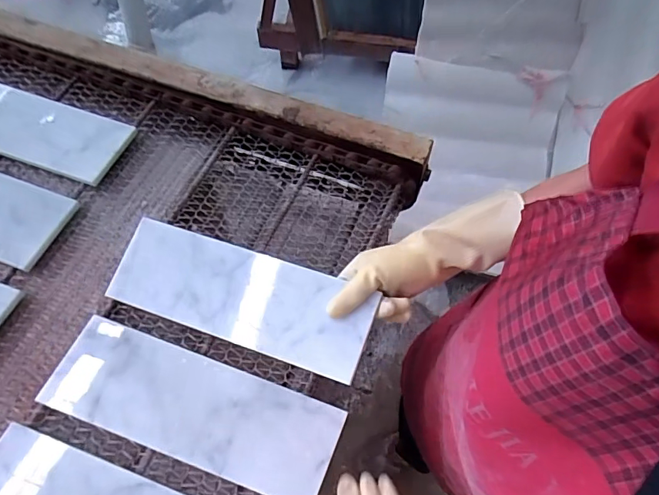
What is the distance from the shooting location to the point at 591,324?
0.645 feet

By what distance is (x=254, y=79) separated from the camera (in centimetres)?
268.4

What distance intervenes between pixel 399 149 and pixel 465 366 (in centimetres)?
40.0

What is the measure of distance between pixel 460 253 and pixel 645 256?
0.265 meters

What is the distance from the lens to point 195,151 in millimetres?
714

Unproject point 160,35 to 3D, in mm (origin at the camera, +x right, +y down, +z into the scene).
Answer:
(-857, -1084, 2552)

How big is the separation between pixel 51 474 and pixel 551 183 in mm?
577

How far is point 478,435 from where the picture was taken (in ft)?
1.019

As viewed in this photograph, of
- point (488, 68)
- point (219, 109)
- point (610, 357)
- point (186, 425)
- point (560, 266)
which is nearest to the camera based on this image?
point (610, 357)

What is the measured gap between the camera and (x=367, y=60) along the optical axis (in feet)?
7.469

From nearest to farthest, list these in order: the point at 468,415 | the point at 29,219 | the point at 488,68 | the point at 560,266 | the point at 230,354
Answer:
the point at 560,266, the point at 468,415, the point at 230,354, the point at 29,219, the point at 488,68

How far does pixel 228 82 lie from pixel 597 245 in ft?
2.266

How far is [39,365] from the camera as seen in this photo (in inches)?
21.75

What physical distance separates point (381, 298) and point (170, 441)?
0.264 meters

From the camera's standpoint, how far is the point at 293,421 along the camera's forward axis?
1.604 ft

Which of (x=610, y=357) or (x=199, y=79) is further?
(x=199, y=79)

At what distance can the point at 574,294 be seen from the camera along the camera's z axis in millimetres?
206

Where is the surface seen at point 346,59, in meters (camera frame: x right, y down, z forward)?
(0.088, -0.883, 2.257)

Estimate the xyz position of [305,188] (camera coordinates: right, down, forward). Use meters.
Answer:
(-0.032, -0.083, 0.674)

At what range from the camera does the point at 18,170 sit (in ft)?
2.308

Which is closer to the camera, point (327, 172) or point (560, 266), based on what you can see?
point (560, 266)

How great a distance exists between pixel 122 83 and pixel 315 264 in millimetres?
457

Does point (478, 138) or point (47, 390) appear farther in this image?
point (478, 138)
